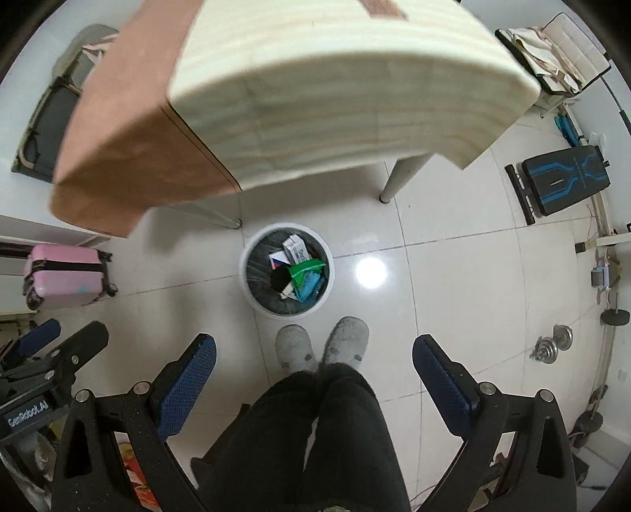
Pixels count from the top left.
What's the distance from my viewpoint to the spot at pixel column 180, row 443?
85.8 centimetres
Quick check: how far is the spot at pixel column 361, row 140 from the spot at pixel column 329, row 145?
4.9 centimetres
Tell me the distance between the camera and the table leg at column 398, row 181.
62.7 centimetres
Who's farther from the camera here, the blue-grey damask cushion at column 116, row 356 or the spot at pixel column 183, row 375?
not in frame
